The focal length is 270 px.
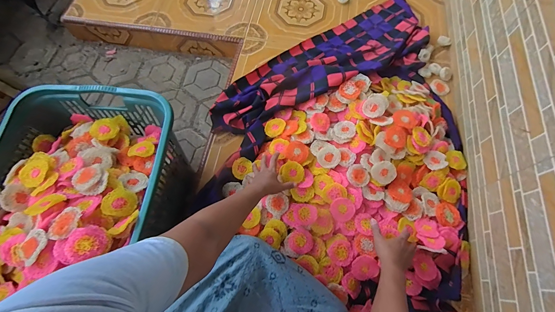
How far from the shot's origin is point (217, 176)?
79.1cm

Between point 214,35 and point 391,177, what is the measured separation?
81.8cm

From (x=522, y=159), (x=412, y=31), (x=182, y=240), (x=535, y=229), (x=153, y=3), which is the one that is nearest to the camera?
(x=182, y=240)

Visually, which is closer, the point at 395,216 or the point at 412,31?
the point at 395,216

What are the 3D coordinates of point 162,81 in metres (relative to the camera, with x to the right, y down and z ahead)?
(-0.457, -0.298, 1.071)

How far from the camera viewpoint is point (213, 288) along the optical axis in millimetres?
546

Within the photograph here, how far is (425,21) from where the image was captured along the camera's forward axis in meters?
1.041

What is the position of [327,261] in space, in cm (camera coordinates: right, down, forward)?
(12.7, 26.8, 68.6)

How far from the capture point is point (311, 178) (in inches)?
30.14

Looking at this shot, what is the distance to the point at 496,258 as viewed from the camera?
0.620m

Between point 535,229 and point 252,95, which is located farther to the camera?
point 252,95

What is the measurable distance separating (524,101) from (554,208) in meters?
0.253

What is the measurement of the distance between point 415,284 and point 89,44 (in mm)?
1454

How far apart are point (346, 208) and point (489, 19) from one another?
69.8 centimetres

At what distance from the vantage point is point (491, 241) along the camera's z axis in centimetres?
64.4

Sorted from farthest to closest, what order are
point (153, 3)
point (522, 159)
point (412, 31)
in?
point (153, 3), point (412, 31), point (522, 159)

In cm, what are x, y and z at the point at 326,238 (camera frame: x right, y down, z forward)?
(12.8, 21.7, 70.5)

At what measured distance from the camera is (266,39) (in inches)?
40.49

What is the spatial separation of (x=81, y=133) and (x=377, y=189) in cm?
79.2

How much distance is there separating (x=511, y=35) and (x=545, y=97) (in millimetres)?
230

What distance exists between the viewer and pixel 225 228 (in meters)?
0.457

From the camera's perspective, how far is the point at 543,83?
22.62 inches

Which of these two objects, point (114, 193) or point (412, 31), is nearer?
point (114, 193)
